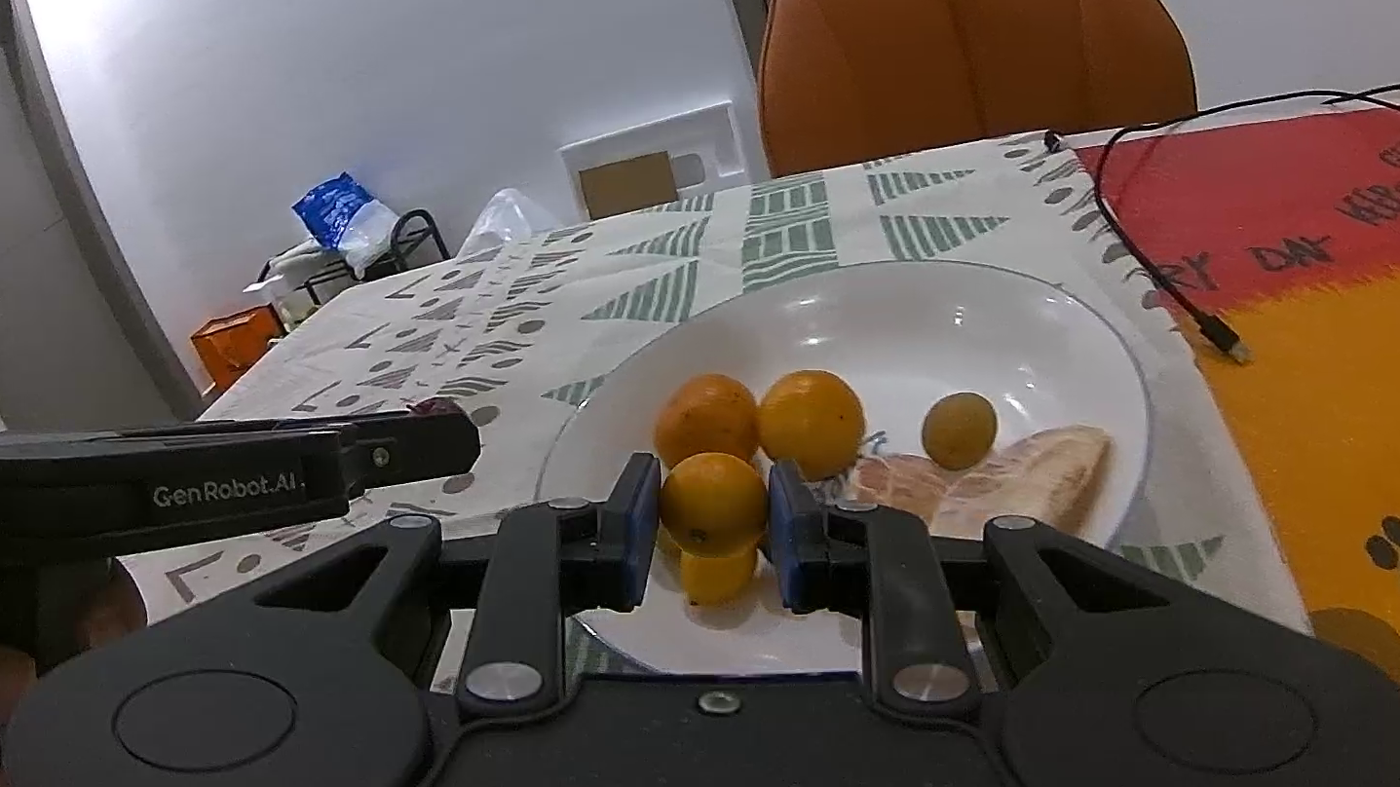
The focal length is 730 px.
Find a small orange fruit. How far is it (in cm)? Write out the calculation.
Position in the image: (711, 497)
Edge pixels: (713, 452), (713, 556)
Size in the image = 556 - 452 = 104 px
Physical size ≈ 1.8 cm
Depth = focal length × physical size / size in the image = 730 × 1.8 / 104 = 12.6 cm
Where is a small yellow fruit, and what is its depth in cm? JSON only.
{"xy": [711, 580], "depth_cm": 21.1}
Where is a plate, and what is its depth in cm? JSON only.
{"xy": [912, 334], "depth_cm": 29.6}
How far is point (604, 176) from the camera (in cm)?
183.4
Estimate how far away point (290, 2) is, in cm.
174.1
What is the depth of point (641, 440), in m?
0.28
